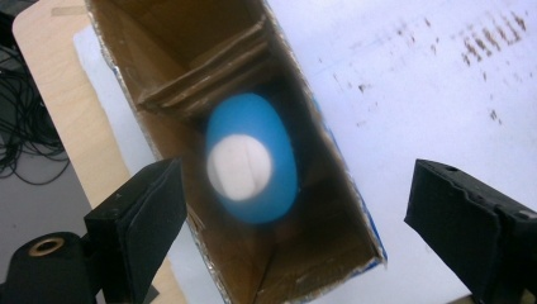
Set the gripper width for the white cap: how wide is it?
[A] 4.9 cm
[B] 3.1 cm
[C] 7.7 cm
B

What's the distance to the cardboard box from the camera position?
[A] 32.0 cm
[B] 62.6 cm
A

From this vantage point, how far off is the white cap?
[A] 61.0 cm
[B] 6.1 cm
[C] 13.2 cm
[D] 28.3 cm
C

